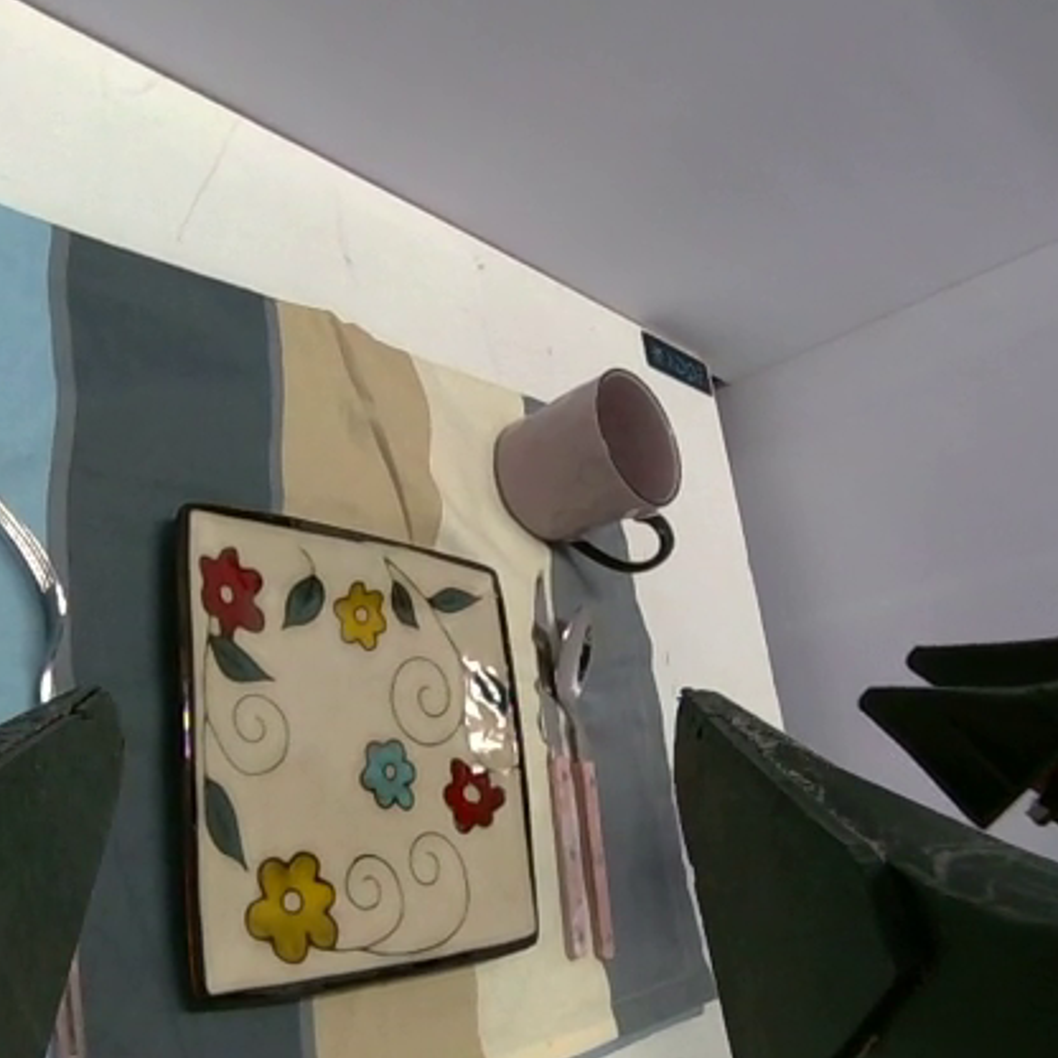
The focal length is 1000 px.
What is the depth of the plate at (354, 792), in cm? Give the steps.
True size ≈ 21.0 cm
Edge pixels: (345, 533), (364, 978)
Size in pixels = √((364 - 345)² + (978 - 533)²) = 445 px
Distance = focal length × true size / size in pixels = 1000 × 21.0 / 445 = 47.2 cm
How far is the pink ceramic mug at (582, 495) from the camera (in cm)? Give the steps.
True size ≈ 11.1 cm
Edge pixels: (524, 528), (675, 444)
Size in pixels = √((675 - 524)² + (528 - 444)²) = 173 px
Distance = focal length × true size / size in pixels = 1000 × 11.1 / 173 = 64.2 cm
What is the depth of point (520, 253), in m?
0.719
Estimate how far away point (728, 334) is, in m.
0.871
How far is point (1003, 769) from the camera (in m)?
0.441
